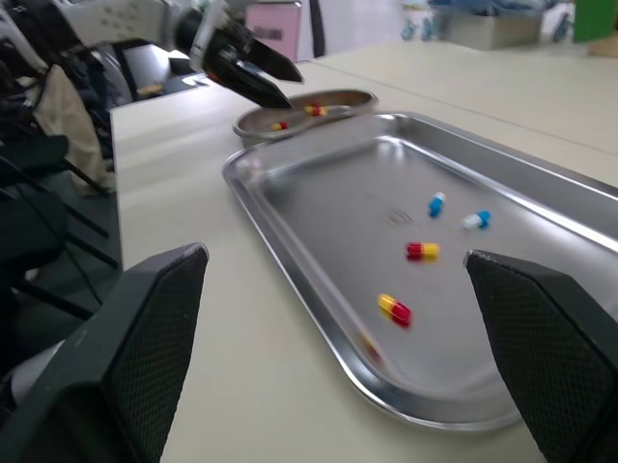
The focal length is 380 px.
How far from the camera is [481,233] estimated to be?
0.253 m

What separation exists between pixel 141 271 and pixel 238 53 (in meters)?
0.377

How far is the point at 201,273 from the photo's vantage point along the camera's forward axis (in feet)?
0.321

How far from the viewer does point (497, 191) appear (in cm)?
29.0

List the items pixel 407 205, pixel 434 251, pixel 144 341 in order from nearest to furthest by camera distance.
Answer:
1. pixel 144 341
2. pixel 434 251
3. pixel 407 205

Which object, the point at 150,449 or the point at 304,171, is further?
the point at 304,171

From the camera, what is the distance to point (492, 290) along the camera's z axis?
0.090 meters

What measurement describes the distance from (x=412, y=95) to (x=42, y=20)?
420 millimetres

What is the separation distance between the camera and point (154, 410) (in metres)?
0.068

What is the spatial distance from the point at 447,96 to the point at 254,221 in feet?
1.170

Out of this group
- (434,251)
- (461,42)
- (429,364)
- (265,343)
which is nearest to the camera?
(429,364)

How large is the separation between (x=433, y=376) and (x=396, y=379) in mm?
17

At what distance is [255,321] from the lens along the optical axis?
8.67 inches

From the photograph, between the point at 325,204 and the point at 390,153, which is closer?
the point at 325,204

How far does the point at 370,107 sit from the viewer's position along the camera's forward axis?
1.424 feet

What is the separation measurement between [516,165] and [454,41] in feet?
1.842

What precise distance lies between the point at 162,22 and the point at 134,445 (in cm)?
42.6

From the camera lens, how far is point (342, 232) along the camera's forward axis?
0.908 feet

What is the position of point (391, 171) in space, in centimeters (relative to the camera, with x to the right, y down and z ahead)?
(7.5, -5.6, 34.2)

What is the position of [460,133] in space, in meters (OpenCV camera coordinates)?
(0.134, -0.088, 0.332)

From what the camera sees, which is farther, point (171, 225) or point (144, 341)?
point (171, 225)

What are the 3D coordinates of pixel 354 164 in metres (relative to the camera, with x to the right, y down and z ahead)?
(0.044, -0.066, 0.364)

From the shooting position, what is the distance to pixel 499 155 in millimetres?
293
